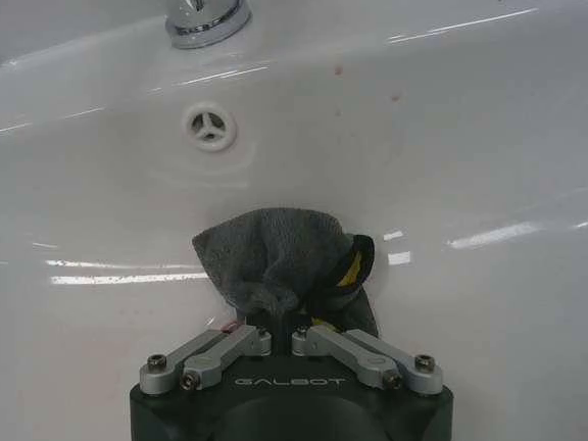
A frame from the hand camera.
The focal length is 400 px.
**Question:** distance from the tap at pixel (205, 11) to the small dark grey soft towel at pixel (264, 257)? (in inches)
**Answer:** 5.3 in

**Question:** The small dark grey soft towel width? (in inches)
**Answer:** 2.3 in

